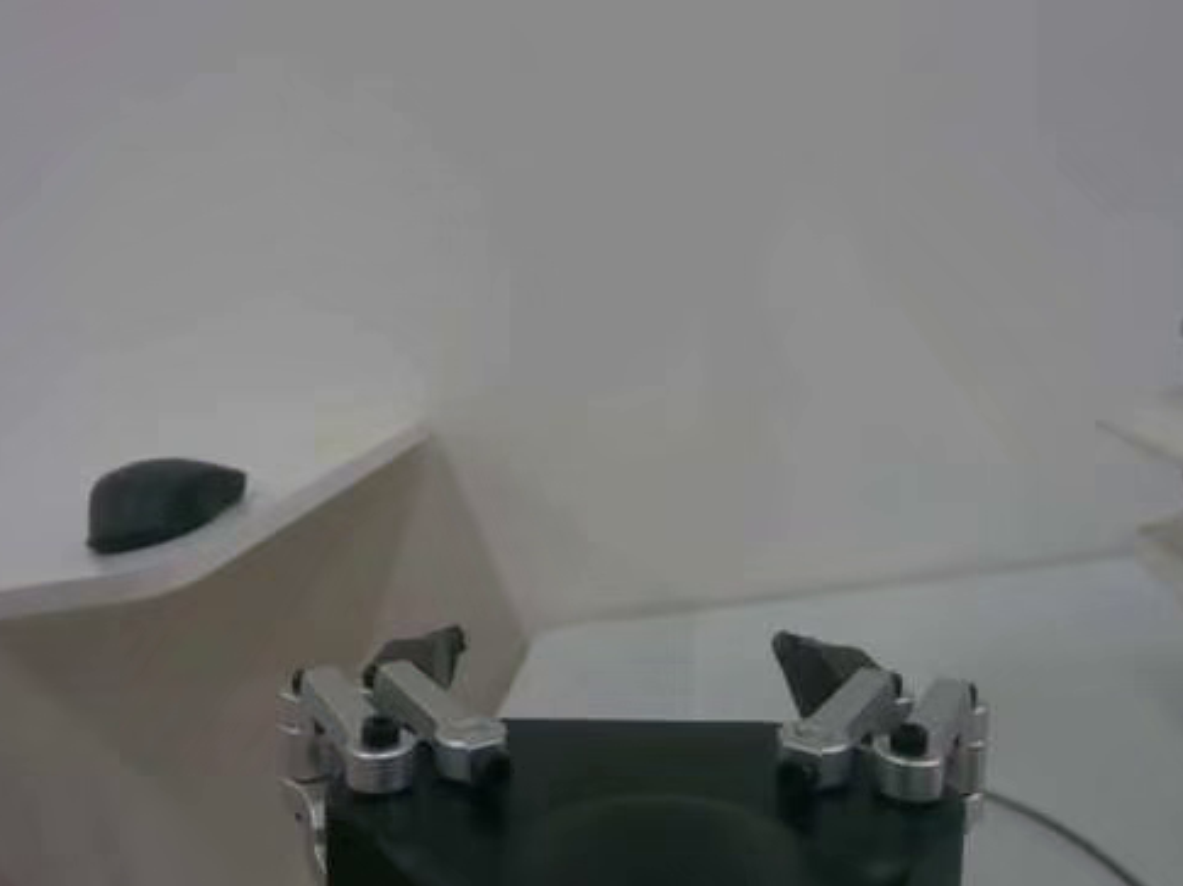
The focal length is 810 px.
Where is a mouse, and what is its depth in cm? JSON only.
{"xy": [164, 499], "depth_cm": 43.3}
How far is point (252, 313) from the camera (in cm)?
70.0
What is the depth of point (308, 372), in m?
0.705
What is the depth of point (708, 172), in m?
0.609
